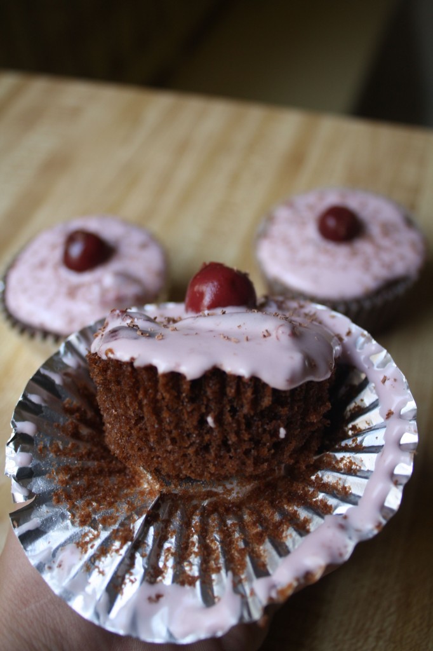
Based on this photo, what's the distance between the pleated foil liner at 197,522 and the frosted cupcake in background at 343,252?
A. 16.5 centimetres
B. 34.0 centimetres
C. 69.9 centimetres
A
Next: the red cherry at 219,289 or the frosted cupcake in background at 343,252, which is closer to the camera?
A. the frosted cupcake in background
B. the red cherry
B
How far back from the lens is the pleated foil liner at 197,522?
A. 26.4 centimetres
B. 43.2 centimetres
A
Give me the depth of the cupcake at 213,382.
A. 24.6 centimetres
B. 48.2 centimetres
A
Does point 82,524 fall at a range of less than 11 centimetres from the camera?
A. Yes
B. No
B
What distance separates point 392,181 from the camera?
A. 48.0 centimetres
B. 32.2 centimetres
A
